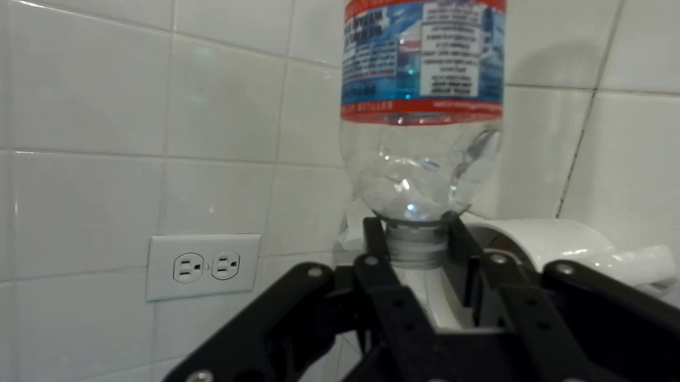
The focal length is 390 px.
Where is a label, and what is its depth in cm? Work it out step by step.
Location: (423, 45)
Opposite edges: (343, 62), (503, 62)
Size in pixels = 503 − 343 = 160 px
True size ≈ 5.9 cm
Depth = focal length × true size / size in pixels = 390 × 5.9 / 160 = 14.4 cm
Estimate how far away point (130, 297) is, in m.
0.37
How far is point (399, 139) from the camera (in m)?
0.14
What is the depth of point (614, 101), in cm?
25.2
